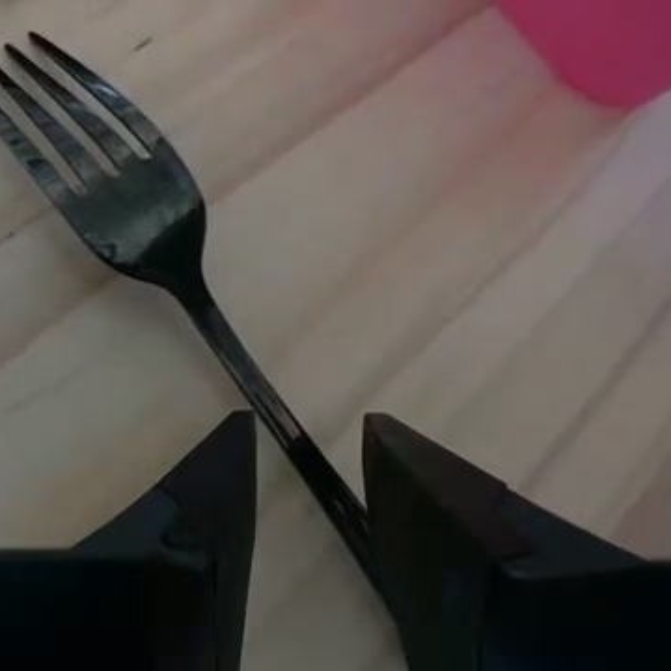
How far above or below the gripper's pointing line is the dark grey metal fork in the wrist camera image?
1.6in up.
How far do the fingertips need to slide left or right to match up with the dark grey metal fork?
1.4in to the left.
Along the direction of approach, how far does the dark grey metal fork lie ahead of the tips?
~0.6in.
